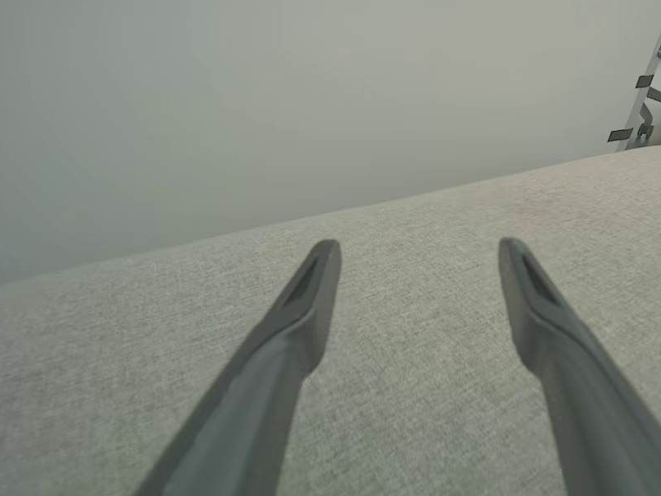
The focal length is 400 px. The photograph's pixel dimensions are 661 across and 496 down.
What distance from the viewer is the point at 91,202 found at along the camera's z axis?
41.2cm

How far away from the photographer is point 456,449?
11.7cm

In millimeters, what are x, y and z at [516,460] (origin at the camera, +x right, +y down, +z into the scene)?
(54, 63, 112)

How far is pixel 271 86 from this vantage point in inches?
15.92

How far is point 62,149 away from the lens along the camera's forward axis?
1.233 feet

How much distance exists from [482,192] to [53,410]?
0.265m

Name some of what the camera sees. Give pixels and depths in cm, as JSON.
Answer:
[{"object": "plain pale wall", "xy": [206, 66], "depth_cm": 37.7}]

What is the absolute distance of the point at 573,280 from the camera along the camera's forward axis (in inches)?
7.30

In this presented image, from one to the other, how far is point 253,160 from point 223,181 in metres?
0.038

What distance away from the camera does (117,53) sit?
35.0cm

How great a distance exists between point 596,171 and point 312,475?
14.13 inches

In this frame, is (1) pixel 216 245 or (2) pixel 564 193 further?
(2) pixel 564 193

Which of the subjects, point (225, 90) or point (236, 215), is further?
point (236, 215)

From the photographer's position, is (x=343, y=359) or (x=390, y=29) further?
(x=390, y=29)

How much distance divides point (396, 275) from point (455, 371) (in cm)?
6.2

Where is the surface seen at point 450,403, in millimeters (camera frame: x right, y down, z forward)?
(40, 52, 130)

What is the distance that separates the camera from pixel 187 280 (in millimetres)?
198

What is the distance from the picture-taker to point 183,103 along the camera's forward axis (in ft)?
1.277
